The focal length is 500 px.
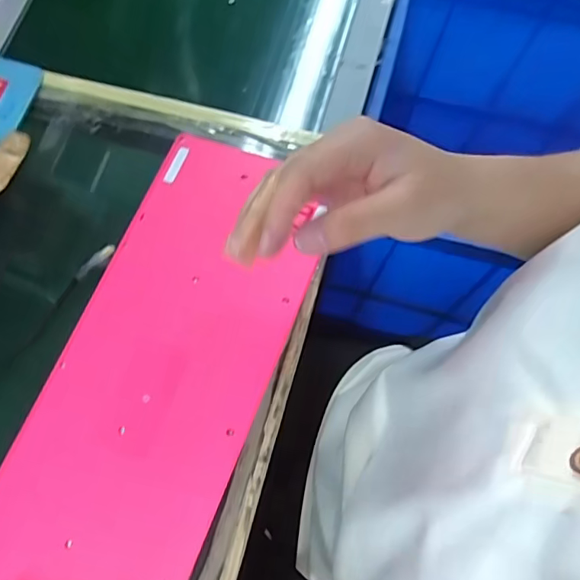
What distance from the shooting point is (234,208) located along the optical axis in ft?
1.289

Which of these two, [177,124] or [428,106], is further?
[428,106]

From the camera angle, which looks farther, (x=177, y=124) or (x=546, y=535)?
(x=177, y=124)

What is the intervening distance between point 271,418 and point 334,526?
5.38 inches

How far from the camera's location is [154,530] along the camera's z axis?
28.9 cm

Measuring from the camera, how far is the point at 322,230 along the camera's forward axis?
239 mm

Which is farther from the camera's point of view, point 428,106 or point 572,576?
point 428,106

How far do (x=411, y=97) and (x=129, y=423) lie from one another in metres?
0.821

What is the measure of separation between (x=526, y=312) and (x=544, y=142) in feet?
2.629

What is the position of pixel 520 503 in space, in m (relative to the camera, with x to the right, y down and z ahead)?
(0.098, 0.092, 0.214)

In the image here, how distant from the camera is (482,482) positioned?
23.2 cm

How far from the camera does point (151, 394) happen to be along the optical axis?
1.073 ft

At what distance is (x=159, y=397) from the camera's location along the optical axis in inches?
12.84

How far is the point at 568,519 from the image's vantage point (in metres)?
0.198

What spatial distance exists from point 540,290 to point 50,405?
0.308m

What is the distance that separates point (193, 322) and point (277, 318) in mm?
61

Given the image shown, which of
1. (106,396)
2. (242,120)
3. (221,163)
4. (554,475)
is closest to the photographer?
(554,475)

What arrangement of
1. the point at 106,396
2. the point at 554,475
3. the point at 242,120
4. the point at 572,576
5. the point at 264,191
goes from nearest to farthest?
1. the point at 572,576
2. the point at 554,475
3. the point at 264,191
4. the point at 106,396
5. the point at 242,120

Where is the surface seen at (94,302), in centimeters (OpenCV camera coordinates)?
(-14.9, 1.0, 36.1)

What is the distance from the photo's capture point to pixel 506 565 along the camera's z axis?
20.4cm

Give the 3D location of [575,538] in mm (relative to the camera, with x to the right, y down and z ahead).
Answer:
(109, 96, 192)

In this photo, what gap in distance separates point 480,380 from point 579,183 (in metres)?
0.145

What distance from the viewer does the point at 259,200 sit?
24.8 centimetres
